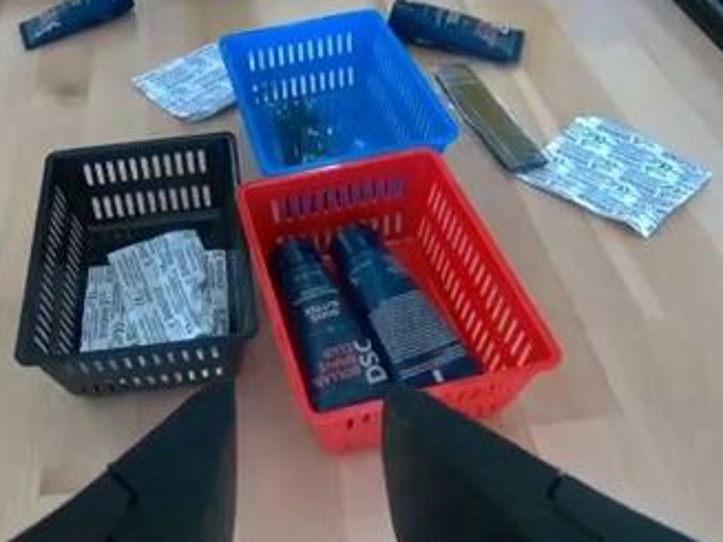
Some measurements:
[request] Measured from the camera, is the spot at pixel <456, 288> farther than the spot at pixel <617, 94>? Yes or no?
[reply] No
